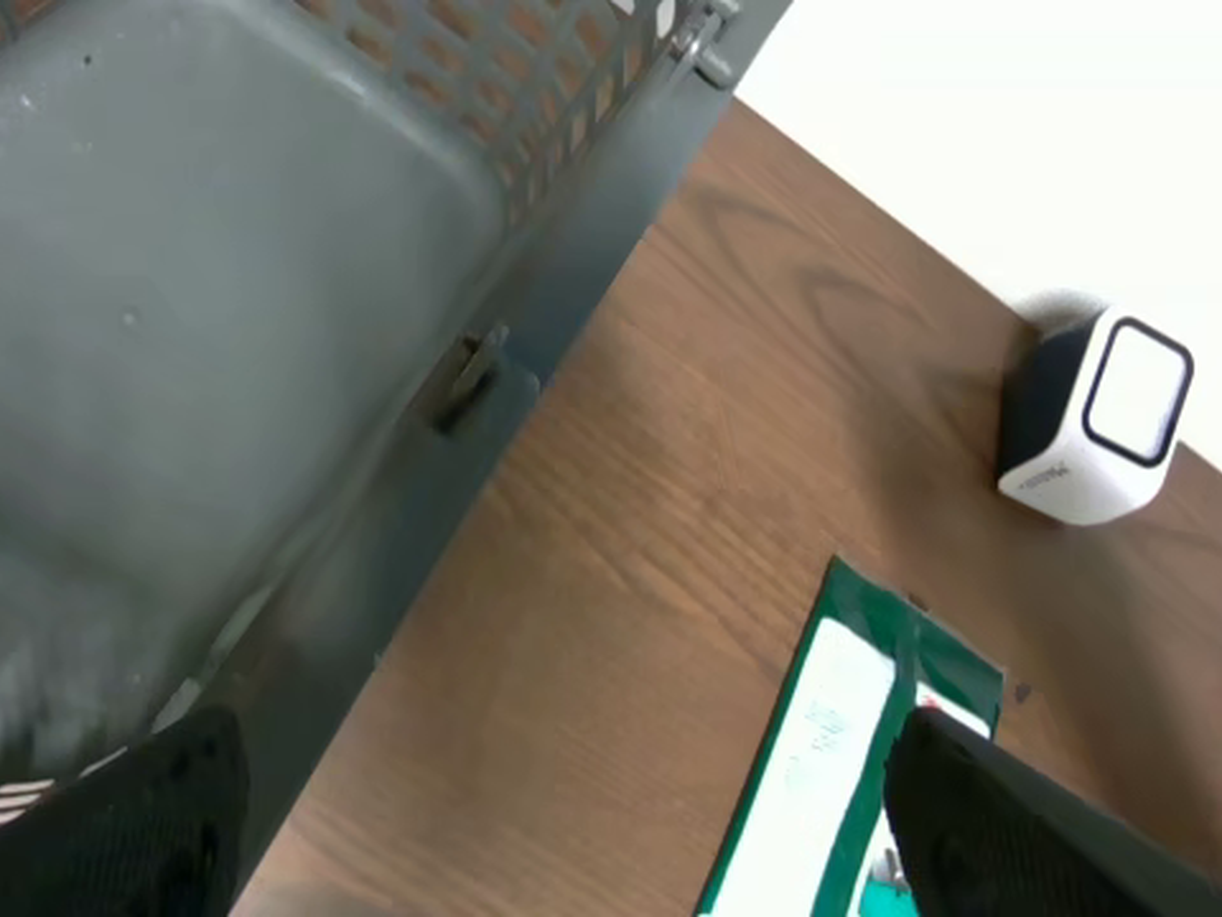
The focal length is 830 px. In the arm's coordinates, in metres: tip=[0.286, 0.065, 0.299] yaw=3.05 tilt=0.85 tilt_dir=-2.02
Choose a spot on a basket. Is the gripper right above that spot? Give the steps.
Basket: pixel (133, 225)
Where the gripper would land: (309, 741)
Gap right in the picture ≈ -0.102 m
Gap up in the picture ≈ 0.227 m
Picture right, in the arm's axes = (cos(yaw), sin(yaw)) = (cos(3.05), sin(3.05)) = (-0.996, 0.091)
Picture up, in the arm's axes = (-sin(yaw), cos(yaw)) = (-0.091, -0.996)
Move = gap right × picture right + gap up × picture up = -0.102 × (-0.996, 0.091) + 0.227 × (-0.091, -0.996) = (0.081, -0.235) m
Target = tip + move = (0.286, 0.065) + (0.081, -0.235) = (0.367, -0.170) m
Distance to move = √(0.081² + (-0.235)²) = 0.249 m
Lined up (within 0.02 m)? 0.249 ≥ 0.02, so no
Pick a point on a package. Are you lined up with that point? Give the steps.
Package: pixel (805, 864)
Where the gripper would land: (309, 741)
Gap right in the picture ≈ 0.252 m
Gap up in the picture ≈ -0.059 m
Picture right, in the arm's axes = (cos(yaw), sin(yaw)) = (cos(3.05), sin(3.05)) = (-0.996, 0.091)
Picture up, in the arm's axes = (-sin(yaw), cos(yaw)) = (-0.091, -0.996)
Move = gap right × picture right + gap up × picture up = 0.252 × (-0.996, 0.091) + (-0.059) × (-0.091, -0.996) = (-0.246, 0.082) m
Target = tip + move = (0.286, 0.065) + (-0.246, 0.082) = (0.040, 0.147) m
Distance to move = √((-0.246)² + 0.082²) = 0.259 m
Lined up (within 0.02 m)? 0.259 ≥ 0.02, so no
